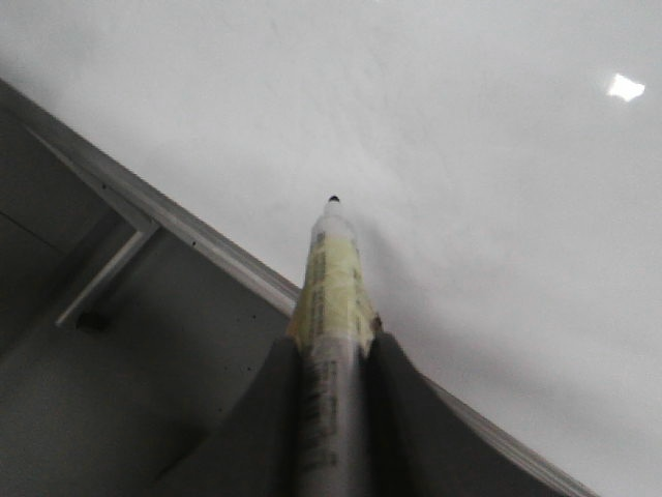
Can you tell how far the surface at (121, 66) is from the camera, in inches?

Its depth is about 11.8 in.

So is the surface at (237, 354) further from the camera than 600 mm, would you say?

yep

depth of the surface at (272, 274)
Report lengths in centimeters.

Estimated at 28.5 cm.

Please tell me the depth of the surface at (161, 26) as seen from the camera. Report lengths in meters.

0.272 m or so.

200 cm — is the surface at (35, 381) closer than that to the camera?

yep

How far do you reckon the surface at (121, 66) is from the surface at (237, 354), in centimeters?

My estimate is 94.9 cm.

